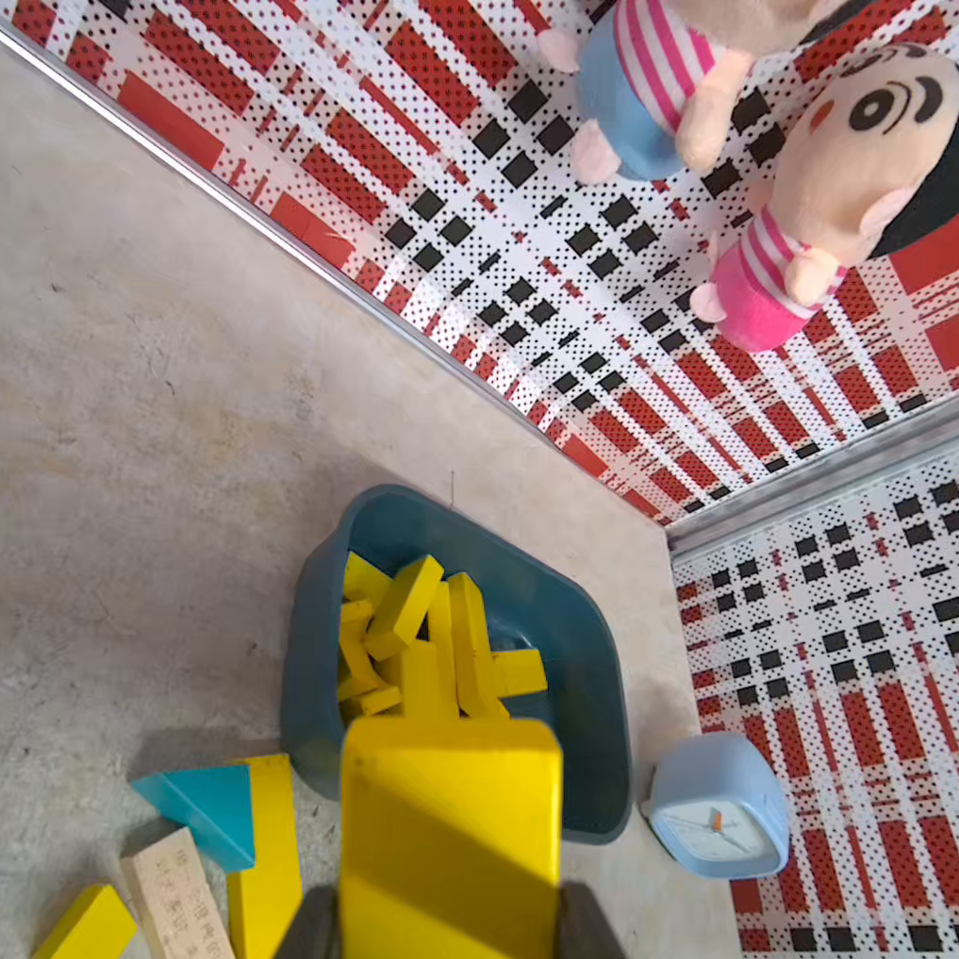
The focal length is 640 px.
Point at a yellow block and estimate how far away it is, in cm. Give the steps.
Pixel: (449, 791)
Edges: (341, 923), (556, 928)
Span in pixels = √((556 − 341)² + (928 − 923)²) = 215 px
Actual span ≈ 2.8 cm
Distance = focal length × actual span ÷ span in pixels = 640 × 2.8 ÷ 215 = 8.3 cm
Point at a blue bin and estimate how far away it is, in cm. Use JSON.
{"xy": [392, 528], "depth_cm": 38.3}
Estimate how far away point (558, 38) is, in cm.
36.0
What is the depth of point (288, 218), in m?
0.51
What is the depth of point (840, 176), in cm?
36.7
